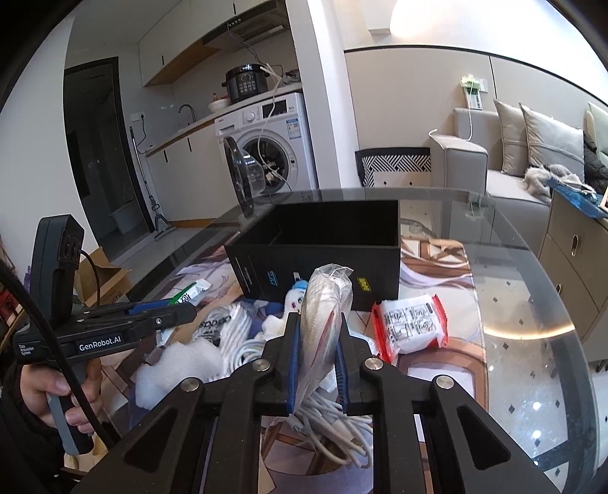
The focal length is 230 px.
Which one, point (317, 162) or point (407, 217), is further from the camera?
point (317, 162)

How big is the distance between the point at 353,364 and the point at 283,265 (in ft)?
0.51

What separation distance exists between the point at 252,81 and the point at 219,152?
55.8cm

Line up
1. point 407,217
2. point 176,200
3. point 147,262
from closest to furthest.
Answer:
point 407,217 → point 147,262 → point 176,200

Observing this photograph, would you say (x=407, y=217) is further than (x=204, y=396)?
Yes

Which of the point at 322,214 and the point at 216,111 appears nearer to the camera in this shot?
the point at 322,214

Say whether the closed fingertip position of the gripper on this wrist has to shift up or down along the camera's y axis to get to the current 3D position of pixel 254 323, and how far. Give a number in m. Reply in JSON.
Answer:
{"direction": "down", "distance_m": 0.028}

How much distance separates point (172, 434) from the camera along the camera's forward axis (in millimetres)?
41

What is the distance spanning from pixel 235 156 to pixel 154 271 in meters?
0.73

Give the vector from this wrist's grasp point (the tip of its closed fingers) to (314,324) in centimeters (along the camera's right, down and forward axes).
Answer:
(-0.1, -0.9, -2.6)

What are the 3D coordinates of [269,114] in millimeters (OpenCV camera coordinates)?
(-248, -805, 1057)

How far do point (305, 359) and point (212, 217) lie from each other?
1.99 meters

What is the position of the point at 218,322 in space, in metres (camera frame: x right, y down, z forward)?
(-0.090, 0.055, 0.200)

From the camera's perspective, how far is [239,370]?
73 mm

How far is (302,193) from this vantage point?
2.105ft

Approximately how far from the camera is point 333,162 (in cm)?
115.0

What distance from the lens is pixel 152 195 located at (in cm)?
187.1

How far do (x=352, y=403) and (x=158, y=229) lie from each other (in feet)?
8.40

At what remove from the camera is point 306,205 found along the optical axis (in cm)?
30.8

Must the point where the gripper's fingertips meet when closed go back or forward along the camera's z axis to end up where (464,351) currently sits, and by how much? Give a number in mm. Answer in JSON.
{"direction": "forward", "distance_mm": 30}

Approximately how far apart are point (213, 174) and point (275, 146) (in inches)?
26.19

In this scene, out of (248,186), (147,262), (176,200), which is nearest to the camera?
(248,186)

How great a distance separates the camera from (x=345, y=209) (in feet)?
0.96

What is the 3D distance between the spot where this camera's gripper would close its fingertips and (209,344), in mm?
87

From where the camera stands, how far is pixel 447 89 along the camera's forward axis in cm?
101.7

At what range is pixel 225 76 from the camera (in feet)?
3.53

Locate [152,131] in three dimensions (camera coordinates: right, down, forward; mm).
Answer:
(-1673, -1353, 1671)
